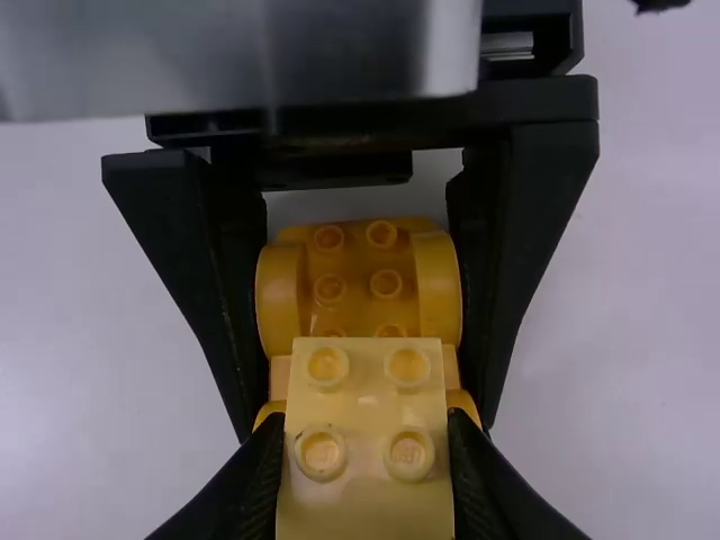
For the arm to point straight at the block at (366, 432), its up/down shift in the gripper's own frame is one centimetre up.
